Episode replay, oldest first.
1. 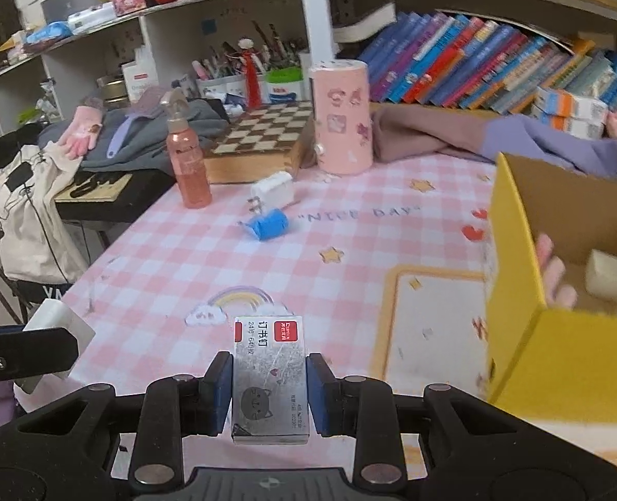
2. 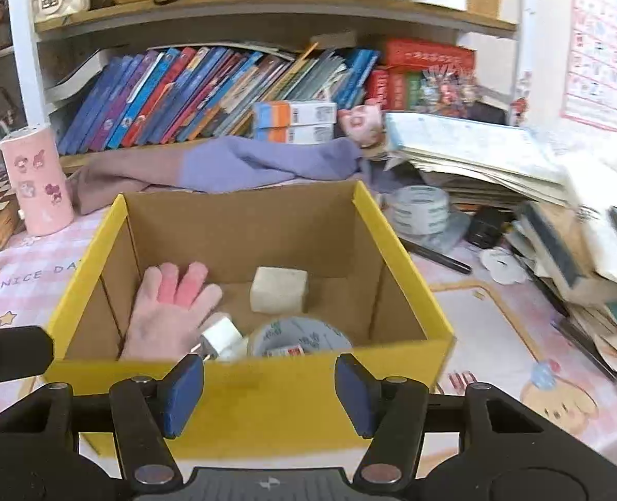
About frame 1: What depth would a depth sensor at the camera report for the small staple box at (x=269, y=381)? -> Maybe 0.134 meters.
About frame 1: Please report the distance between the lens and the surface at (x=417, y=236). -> Roughly 0.439 meters.
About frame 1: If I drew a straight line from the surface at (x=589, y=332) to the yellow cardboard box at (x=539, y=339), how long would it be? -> roughly 0.033 meters
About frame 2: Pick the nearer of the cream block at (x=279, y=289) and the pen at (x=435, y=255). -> The cream block sits closer.
